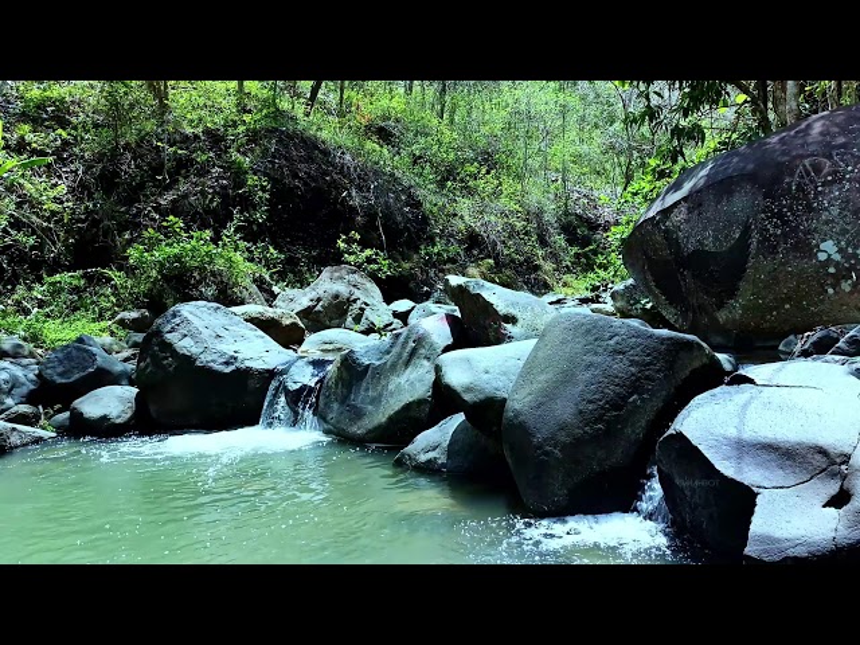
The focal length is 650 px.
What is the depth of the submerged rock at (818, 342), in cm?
473.4
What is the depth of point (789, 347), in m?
5.29
